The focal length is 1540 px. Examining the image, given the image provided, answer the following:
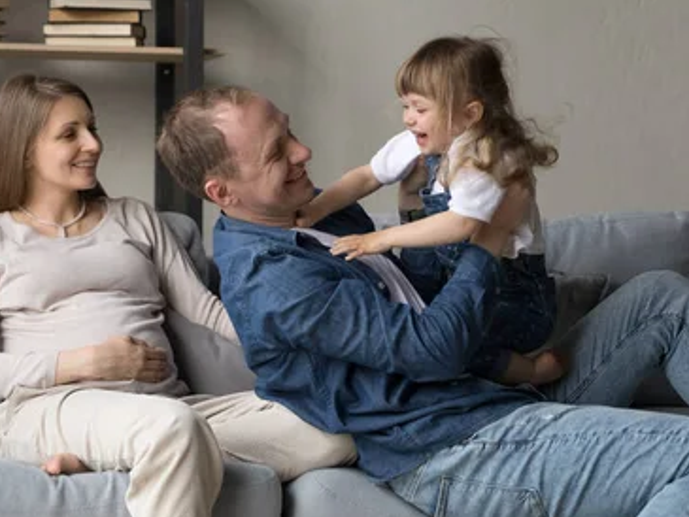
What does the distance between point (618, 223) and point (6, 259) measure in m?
1.24

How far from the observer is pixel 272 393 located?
95.8 inches

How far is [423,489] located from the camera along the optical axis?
2330 mm

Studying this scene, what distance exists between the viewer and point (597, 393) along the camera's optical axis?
2589mm

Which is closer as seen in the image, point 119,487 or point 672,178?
point 119,487

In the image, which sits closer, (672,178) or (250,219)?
(250,219)

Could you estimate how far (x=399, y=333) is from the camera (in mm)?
2249

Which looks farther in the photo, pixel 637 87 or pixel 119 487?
pixel 637 87

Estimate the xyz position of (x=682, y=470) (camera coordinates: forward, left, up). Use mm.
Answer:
(2189, -474, -298)

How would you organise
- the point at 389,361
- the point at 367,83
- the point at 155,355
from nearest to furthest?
1. the point at 389,361
2. the point at 155,355
3. the point at 367,83

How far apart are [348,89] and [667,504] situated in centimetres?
268

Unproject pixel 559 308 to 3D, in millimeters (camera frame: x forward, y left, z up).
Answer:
(2990, -415, -96)

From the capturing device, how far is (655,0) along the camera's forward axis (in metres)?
4.82

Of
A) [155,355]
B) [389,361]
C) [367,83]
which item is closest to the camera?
[389,361]

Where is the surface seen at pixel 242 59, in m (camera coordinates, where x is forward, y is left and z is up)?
(4.57, 0.30, 0.59)

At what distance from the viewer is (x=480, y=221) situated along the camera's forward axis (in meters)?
2.43

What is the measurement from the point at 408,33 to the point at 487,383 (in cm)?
245

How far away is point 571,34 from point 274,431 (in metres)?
2.67

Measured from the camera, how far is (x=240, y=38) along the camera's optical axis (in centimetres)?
457

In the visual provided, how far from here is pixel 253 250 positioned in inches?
92.1

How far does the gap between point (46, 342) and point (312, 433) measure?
0.54 meters

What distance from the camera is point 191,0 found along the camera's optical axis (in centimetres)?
404

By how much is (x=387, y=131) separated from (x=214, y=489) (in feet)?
8.28
